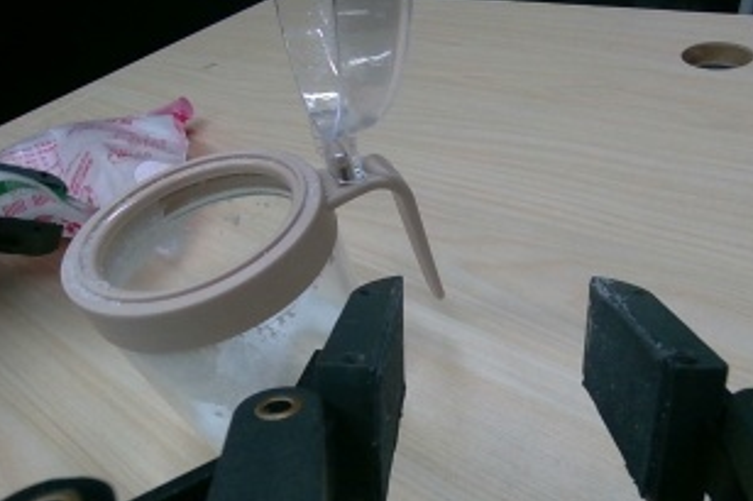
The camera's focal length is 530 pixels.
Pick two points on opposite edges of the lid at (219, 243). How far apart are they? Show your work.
True size ≈ 7.0 cm
Opposite edges: (87, 310), (323, 192)
Size in pixels = sqrt((323 - 87)^2 + (310 - 192)^2) = 264 px
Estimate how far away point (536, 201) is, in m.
0.293
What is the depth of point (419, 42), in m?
0.482
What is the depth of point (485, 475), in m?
0.187
